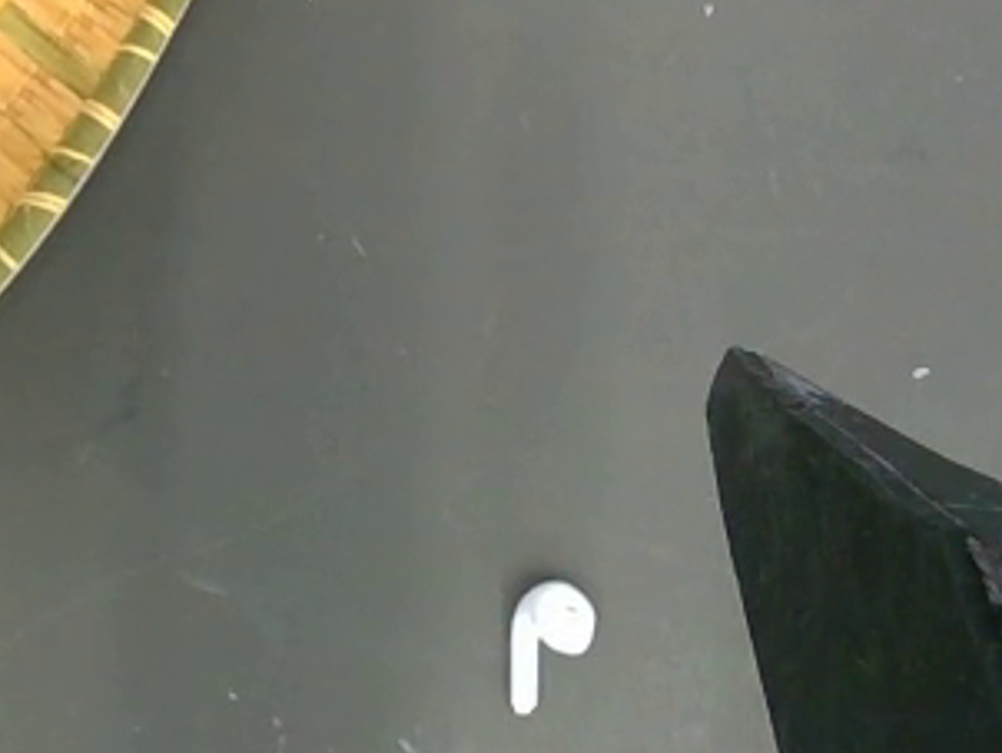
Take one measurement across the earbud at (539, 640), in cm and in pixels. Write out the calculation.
Real size ≈ 2.5 cm
Edges: (511, 672), (582, 593)
Size in the image = sqrt((582 - 511)^2 + (672 - 593)^2) = 106 px
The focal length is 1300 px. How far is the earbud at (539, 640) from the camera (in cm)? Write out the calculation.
Distance from the camera = focal length * real size / size in the image = 1300 * 2.5 / 106 = 30.7 cm
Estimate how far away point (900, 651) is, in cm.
9.8
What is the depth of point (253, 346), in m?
0.324
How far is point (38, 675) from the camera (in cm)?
31.0
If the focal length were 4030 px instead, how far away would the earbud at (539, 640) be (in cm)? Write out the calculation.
Distance from the camera = focal length * real size / size in the image = 4030 * 2.5 / 106 = 95.0 cm
